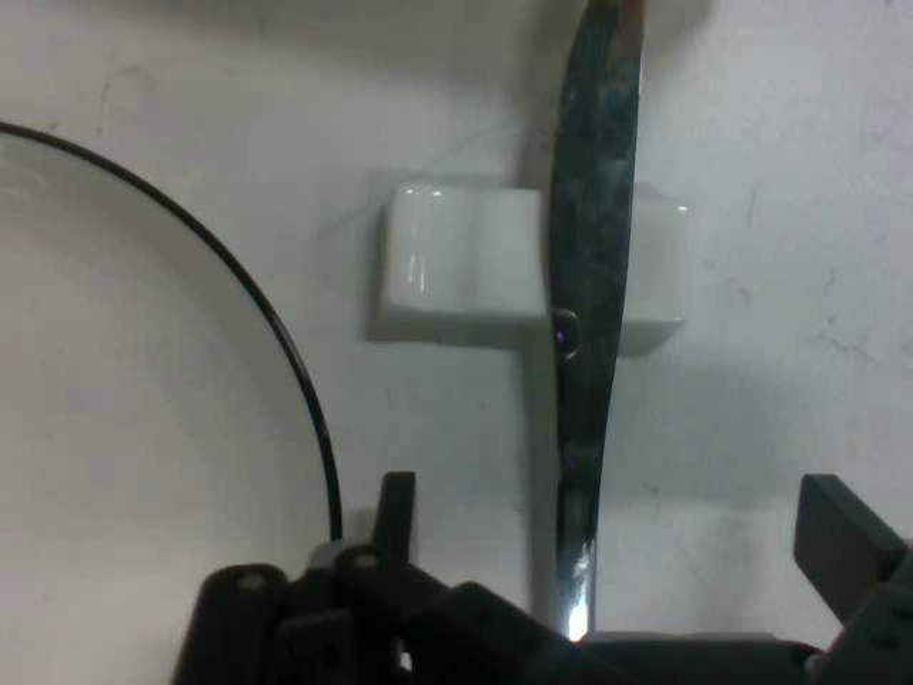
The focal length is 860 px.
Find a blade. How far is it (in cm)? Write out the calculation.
Position in the image: (597, 124)
Edges: (552, 316), (620, 320)
Size in the image = sqrt((620 - 552)^2 + (320 - 316)^2) = 68 px
Actual size ≈ 1.5 cm
Depth = focal length * actual size / size in the image = 860 * 1.5 / 68 = 19.0 cm
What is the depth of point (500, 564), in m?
0.203
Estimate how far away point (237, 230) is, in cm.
20.9
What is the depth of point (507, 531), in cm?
20.4
